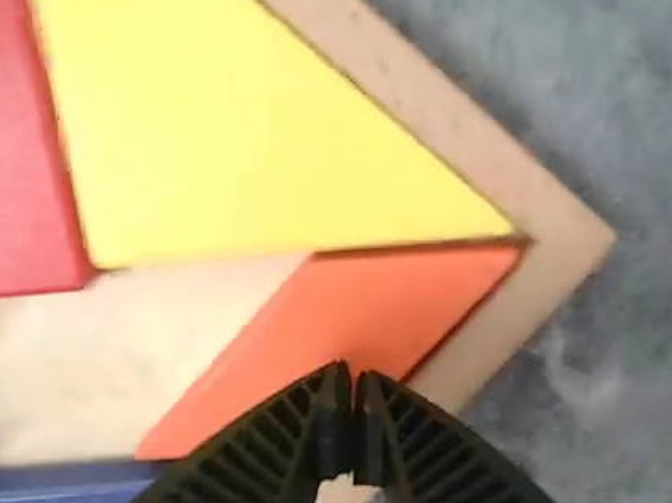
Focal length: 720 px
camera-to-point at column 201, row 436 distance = 133mm
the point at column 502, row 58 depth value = 122mm
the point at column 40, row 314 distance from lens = 133mm
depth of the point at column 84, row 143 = 118mm
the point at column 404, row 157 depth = 117mm
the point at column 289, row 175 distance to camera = 118mm
